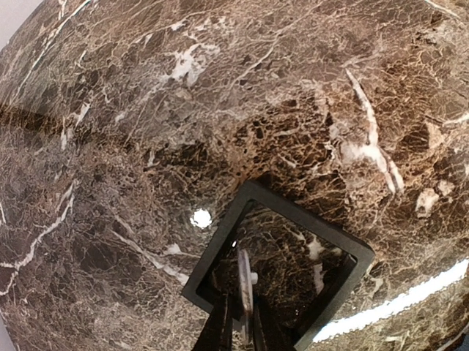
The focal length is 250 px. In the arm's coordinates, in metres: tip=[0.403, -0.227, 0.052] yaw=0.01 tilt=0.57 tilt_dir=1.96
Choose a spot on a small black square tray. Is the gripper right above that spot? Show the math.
Small black square tray: at (307, 219)
Where the gripper would land: (237, 307)
Error right in the picture ≈ 0.028 m
Error up in the picture ≈ 0.035 m
Picture right, in the arm's axes = (cos(yaw), sin(yaw)) = (cos(0.01), sin(0.01)) = (1.000, 0.010)
Picture up, in the arm's axes = (-sin(yaw), cos(yaw)) = (-0.010, 1.000)
Move = error right × picture right + error up × picture up = 0.028 × (1.000, 0.010) + 0.035 × (-0.010, 1.000) = (0.028, 0.035) m
Target = tip + move = (0.403, -0.227) + (0.028, 0.035) = (0.431, -0.192) m
Distance to move = √(0.028² + 0.035²) = 0.045 m
Lined up (within 0.02 m)? 0.045 ≥ 0.02, so no
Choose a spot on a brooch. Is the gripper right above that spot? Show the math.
Brooch: at (245, 288)
Where the gripper would land: (237, 307)
Error right in the picture ≈ 0.004 m
Error up in the picture ≈ 0.011 m
Picture right, in the arm's axes = (cos(yaw), sin(yaw)) = (cos(0.01), sin(0.01)) = (1.000, 0.010)
Picture up, in the arm's axes = (-sin(yaw), cos(yaw)) = (-0.010, 1.000)
Move = error right × picture right + error up × picture up = 0.004 × (1.000, 0.010) + 0.011 × (-0.010, 1.000) = (0.004, 0.011) m
Target = tip + move = (0.403, -0.227) + (0.004, 0.011) = (0.407, -0.216) m
Distance to move = √(0.004² + 0.011²) = 0.012 m
Lined up (within 0.02 m)? 0.012 < 0.02, so yes
